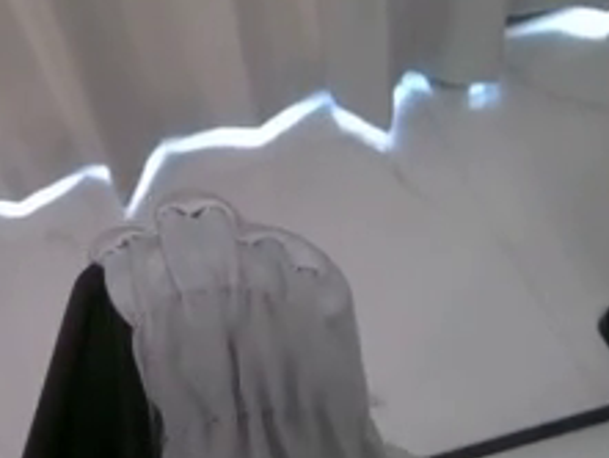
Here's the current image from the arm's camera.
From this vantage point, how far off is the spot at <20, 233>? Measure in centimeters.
145.4 centimeters, roughly.
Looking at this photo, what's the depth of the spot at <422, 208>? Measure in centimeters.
That's 143.1 centimeters.
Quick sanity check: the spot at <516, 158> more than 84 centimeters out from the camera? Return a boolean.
True
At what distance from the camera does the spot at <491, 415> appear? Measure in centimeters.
122.4 centimeters, roughly.
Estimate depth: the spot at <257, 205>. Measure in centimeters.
144.4 centimeters, roughly.
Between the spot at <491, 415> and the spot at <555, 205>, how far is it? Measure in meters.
approx 0.352 meters
